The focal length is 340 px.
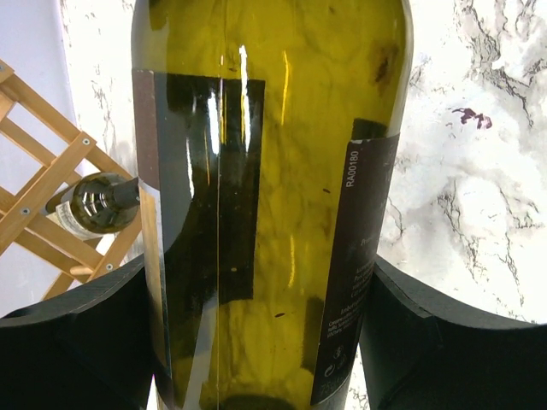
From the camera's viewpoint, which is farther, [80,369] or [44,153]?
[44,153]

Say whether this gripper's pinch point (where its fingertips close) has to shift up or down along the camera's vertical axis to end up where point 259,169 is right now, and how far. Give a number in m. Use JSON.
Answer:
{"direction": "up", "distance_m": 0.027}

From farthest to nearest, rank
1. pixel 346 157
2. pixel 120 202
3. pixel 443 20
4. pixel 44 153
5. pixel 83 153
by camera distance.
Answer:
pixel 44 153 → pixel 83 153 → pixel 120 202 → pixel 443 20 → pixel 346 157

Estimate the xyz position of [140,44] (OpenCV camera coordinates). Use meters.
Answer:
(-0.029, -0.035, 0.070)

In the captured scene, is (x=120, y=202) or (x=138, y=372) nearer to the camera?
(x=138, y=372)

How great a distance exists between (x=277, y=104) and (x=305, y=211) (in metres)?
0.024

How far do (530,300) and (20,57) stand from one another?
0.773 m

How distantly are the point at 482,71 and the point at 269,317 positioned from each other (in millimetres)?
220

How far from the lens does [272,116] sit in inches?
2.63

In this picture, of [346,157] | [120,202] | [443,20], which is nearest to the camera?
[346,157]

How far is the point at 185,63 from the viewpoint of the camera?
6.5cm

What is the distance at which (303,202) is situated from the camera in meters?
0.074

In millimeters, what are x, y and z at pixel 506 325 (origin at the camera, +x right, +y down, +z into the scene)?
(44, 22, 63)

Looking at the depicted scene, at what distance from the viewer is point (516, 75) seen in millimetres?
202

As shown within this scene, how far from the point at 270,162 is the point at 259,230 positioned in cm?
1.5

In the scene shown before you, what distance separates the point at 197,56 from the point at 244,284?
5.0cm

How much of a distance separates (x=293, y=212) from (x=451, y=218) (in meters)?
0.200

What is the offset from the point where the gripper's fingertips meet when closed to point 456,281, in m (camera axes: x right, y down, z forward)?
(0.135, 0.033, 0.087)

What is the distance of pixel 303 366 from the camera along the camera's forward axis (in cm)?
9.0

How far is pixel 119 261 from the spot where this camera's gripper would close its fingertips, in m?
0.318

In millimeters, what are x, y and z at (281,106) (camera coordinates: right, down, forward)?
(1, -20, 66)

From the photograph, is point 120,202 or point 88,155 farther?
point 88,155

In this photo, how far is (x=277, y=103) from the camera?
66 millimetres

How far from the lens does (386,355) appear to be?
0.098 m

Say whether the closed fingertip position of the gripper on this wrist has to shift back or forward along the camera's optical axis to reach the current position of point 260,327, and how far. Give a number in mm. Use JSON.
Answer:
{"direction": "back", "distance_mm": 67}

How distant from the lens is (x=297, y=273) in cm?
8.0

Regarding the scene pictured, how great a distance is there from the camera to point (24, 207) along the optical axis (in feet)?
1.112
